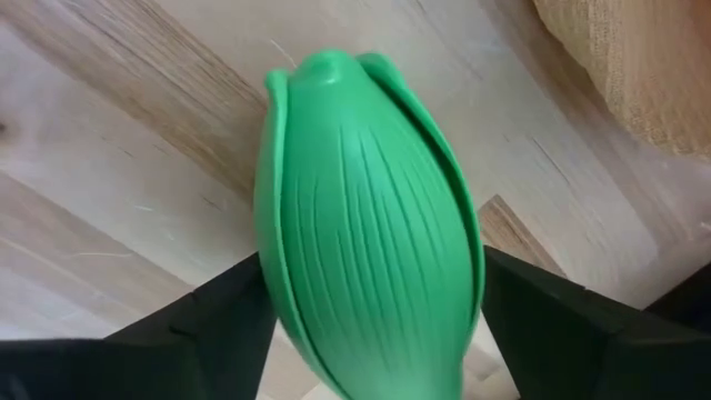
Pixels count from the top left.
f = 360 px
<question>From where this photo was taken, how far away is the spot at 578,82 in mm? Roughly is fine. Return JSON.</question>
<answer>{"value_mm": 106}</answer>
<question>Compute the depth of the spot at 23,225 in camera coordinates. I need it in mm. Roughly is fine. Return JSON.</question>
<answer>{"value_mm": 96}</answer>
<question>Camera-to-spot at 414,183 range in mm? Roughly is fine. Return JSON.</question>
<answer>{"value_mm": 74}</answer>
